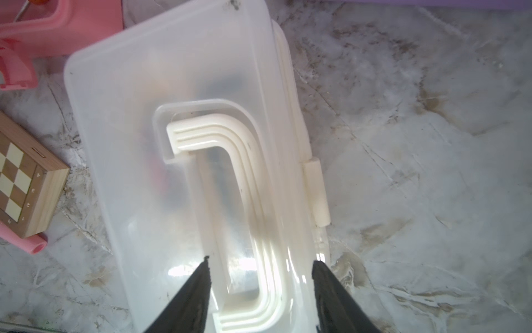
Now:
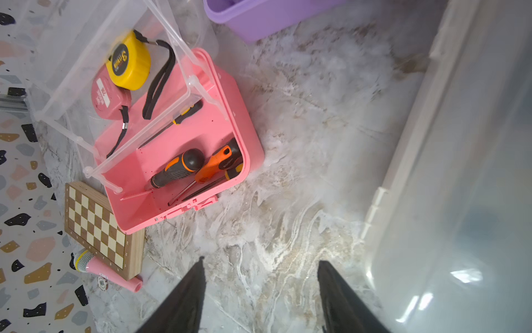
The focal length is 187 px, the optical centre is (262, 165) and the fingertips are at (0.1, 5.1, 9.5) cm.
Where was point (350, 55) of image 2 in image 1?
[382, 67]
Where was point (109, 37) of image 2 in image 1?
out of view
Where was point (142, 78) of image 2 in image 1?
out of view
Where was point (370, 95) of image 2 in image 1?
[386, 117]
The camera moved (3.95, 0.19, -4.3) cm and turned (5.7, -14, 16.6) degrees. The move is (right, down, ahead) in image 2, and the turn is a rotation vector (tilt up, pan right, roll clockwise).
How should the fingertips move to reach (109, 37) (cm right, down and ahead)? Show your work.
In image 1: out of view, so can't triangulate
Depth: about 20.0 cm
Right of the camera: about -16.4 cm
Down from the camera: about -12.9 cm
Offset = (right, down, depth) - fingertips = (-16.4, -12.9, 20.0) - (0.1, 5.1, 9.5) = (-16.5, -18.0, 10.5) cm
Is that point where the fingertips would close? no
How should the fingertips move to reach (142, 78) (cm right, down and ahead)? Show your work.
In image 1: out of view, so can't triangulate
Depth: about 22.7 cm
Right of the camera: about -14.6 cm
Down from the camera: about -9.9 cm
Offset = (right, down, depth) - fingertips = (-14.6, -9.9, 22.7) - (0.1, 5.1, 9.5) = (-14.7, -15.0, 13.2) cm
Is that point where the fingertips would close? no
